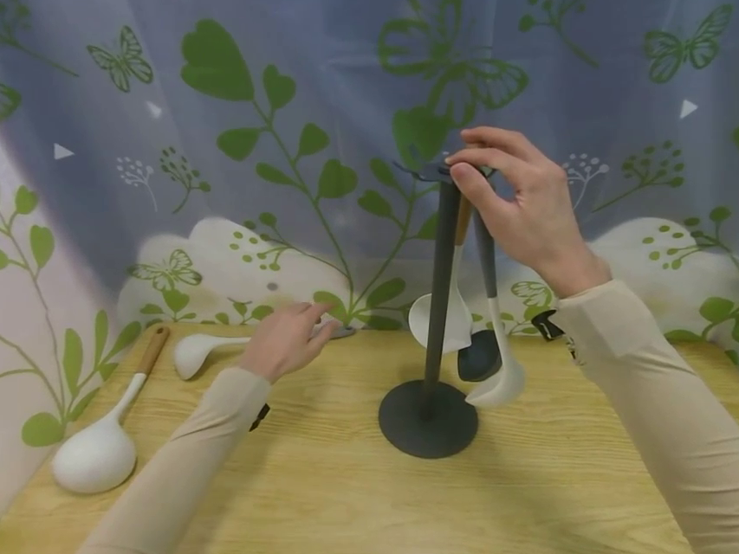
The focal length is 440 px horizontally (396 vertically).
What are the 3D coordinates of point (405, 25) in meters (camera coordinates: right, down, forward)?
(0.036, -0.274, 0.435)

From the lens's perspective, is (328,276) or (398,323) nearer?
(328,276)

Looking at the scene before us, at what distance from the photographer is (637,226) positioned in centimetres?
59.5

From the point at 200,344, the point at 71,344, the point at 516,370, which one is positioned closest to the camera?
the point at 516,370

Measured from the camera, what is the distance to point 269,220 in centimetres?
60.5

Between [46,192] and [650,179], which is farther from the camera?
[46,192]

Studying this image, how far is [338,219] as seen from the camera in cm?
57.7

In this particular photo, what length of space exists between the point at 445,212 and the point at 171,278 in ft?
1.730

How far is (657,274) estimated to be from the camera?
2.098ft

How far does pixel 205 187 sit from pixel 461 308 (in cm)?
38.0

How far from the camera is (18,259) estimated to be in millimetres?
527

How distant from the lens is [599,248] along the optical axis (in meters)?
0.634

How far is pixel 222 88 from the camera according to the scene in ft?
1.581

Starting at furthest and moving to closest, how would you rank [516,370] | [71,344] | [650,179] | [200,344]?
[200,344] → [71,344] → [650,179] → [516,370]

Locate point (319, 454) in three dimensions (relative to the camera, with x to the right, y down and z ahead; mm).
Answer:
(-65, 259, 567)

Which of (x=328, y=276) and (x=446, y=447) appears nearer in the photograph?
(x=446, y=447)

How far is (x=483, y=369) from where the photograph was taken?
0.553m

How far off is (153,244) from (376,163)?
413 mm

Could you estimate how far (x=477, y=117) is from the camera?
1.624 feet

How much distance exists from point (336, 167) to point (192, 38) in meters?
0.199

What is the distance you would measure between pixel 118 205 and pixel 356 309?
0.397 meters

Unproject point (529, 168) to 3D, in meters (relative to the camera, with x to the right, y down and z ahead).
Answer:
(0.120, -0.090, 0.326)

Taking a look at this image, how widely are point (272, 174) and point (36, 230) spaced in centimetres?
31.5
